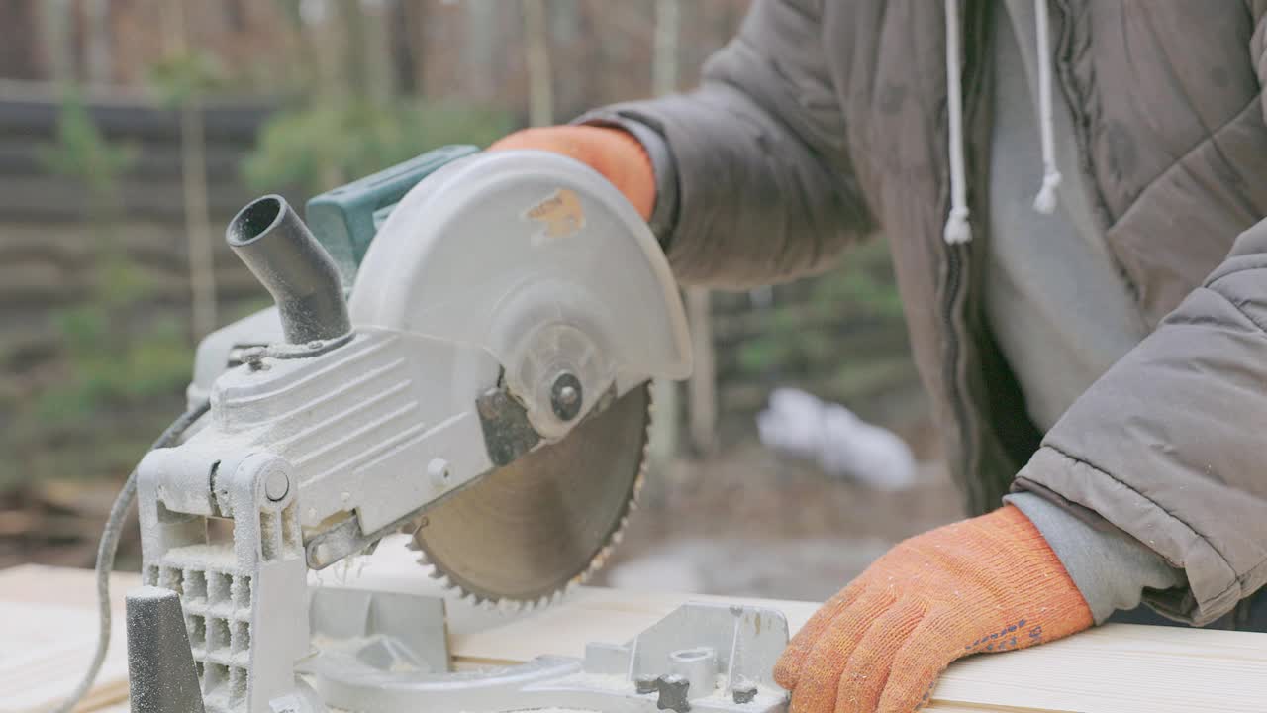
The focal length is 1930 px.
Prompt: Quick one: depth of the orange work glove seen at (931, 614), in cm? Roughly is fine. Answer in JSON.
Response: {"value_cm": 104}

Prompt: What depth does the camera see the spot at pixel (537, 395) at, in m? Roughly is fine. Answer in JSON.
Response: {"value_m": 1.20}

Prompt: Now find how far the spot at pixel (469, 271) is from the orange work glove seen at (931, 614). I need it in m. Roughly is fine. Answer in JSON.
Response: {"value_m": 0.34}

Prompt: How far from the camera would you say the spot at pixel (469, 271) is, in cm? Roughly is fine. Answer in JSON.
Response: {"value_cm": 116}

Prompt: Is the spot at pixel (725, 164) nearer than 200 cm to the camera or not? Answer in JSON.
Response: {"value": true}

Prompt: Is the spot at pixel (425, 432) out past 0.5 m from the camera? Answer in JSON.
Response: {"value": true}

